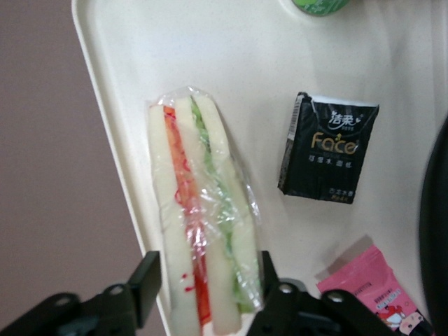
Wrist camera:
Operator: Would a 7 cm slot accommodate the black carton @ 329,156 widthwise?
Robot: Yes.
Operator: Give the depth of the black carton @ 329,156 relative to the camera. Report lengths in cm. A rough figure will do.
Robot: 18
